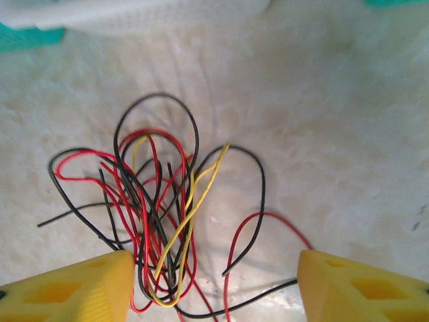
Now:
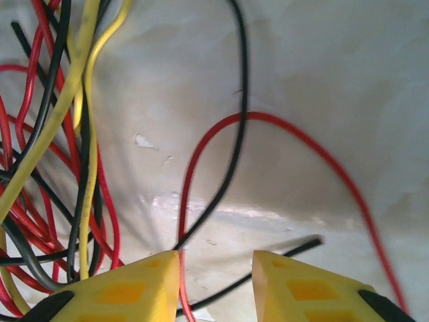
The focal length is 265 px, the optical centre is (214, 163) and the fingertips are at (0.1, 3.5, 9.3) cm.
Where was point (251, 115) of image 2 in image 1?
[265, 213]
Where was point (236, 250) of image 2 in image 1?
[255, 283]
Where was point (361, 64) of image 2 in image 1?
[315, 196]
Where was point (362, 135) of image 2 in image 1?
[318, 227]
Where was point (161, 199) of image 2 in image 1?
[218, 250]
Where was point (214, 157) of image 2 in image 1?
[247, 231]
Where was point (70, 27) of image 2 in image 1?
[192, 168]
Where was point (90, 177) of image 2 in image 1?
[189, 233]
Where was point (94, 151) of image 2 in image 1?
[192, 221]
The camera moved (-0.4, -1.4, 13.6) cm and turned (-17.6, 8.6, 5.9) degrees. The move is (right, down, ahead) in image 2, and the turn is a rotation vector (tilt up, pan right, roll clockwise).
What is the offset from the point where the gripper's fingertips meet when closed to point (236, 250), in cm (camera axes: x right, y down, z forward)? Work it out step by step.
Match in image 1: (255, 283)
Lens distortion: small
Without the rotation = (255, 283) rotated by (17.6, -8.6, -5.9) degrees = (220, 191)
Shift in y = 191 − 250 = -59 px
Pixels from centre = 191 − 163 = 28 px
Depth = (focal length × move down − pixels from centre × move ahead) ÷ shift = (265 × (-1.4) − 28 × 13.6) ÷ (-59) = (-371 − 380.8) ÷ (-59) = -751.8 ÷ (-59) = 12.7 cm
Right of the camera = (x − centre x) × depth ÷ focal length = (236 − 214) × 12.7 ÷ 265 = 1.1 cm
Down from the camera = (y − centre y) × depth ÷ focal length = (250 − 163) × 12.7 ÷ 265 = 4.2 cm
Offset = (right, down, depth) − fingertips = (1.1, 4.2, 12.7) − (0.1, 3.5, 9.3) = (1.0, 0.7, 3.4) cm
Between the fingers? no
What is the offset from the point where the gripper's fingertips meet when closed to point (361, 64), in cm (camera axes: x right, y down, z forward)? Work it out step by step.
Match in image 1: (315, 196)
Lens distortion: small
Without the rotation = (315, 196) rotated by (17.6, -8.6, -5.9) degrees = (271, 106)
Shift in x = 271 − 361 = -90 px
Pixels from centre = 271 − 214 = 57 px
Depth = (focal length × move right − pixels from centre × move ahead) ÷ shift = (265 × (-0.4) − 57 × 13.6) ÷ (-90) = (-106 − 775.2) ÷ (-90) = -881.2 ÷ (-90) = 9.8 cm
Right of the camera = (x − centre x) × depth ÷ focal length = (361 − 214) × 9.8 ÷ 265 = 5.4 cm
Down from the camera = (y − centre y) × depth ÷ focal length = (64 − 163) × 9.8 ÷ 265 = -3.7 cm
Offset = (right, down, depth) − fingertips = (5.4, -3.7, 9.8) − (0.1, 3.5, 9.3) = (5.3, -7.2, 0.5) cm
Between the fingers? no
